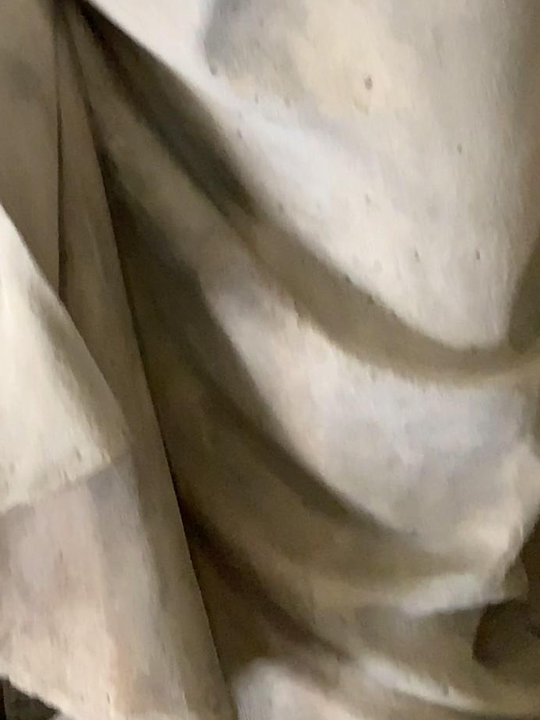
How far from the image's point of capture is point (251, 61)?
1062 millimetres

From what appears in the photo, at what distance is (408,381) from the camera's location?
115cm

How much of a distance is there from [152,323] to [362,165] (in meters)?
0.29

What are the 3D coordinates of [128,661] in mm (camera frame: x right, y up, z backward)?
(-124, -262, -1108)

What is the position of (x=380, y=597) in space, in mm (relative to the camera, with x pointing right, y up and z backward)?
(107, -231, -1260)

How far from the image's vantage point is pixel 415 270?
113 centimetres

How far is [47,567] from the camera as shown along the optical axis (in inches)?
45.2

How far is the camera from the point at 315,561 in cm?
127

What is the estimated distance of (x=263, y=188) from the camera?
1162 millimetres

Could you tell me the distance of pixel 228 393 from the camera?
1.24m

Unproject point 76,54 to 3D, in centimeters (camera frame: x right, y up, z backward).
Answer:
(-18, 29, -116)

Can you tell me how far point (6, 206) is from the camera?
1062 mm

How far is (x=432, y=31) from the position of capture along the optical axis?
1.02m
